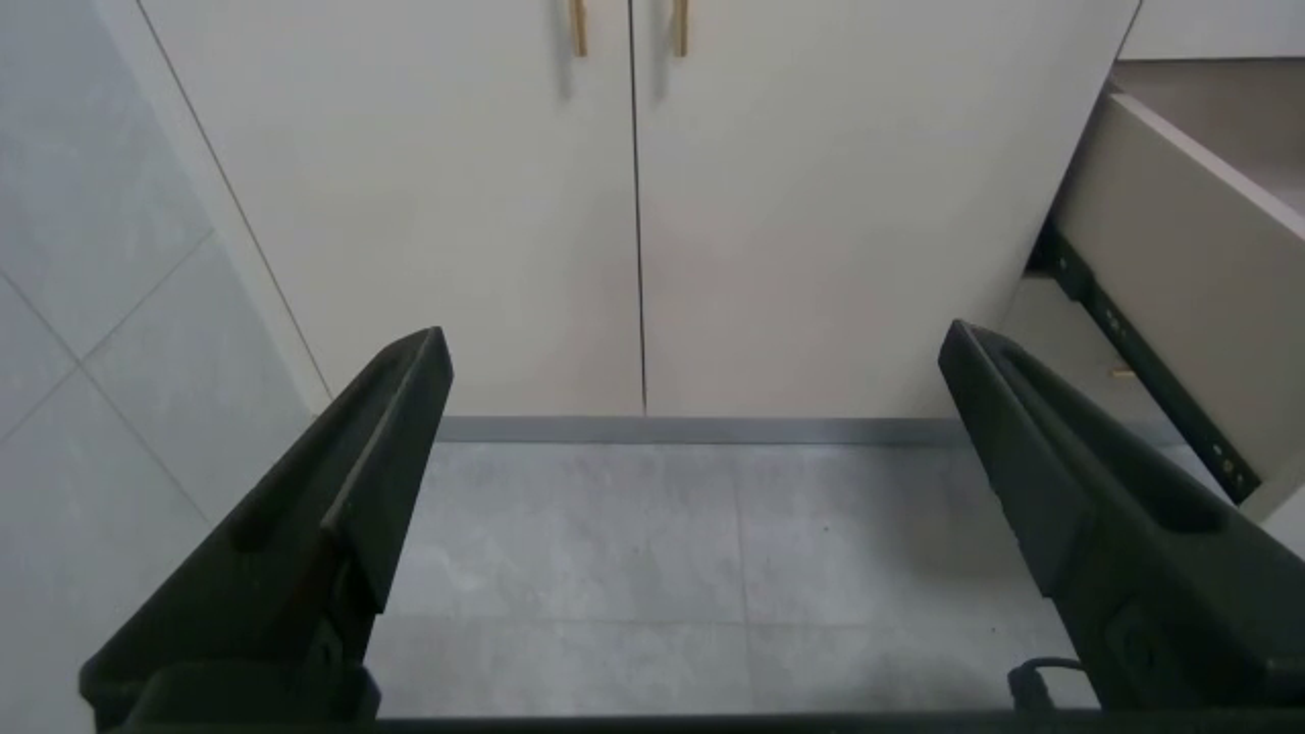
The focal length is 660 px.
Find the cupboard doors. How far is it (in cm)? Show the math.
Position in the image: (816, 184)
Edges: (641, 208), (1047, 208)
Size in pixels = 1047 - 641 = 406 px
Real size ≈ 41.3 cm
Distance from the camera = focal length × real size / size in pixels = 660 × 41.3 / 406 = 67.1 cm
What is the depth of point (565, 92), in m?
0.597
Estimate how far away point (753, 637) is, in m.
0.788
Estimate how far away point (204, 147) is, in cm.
63.6
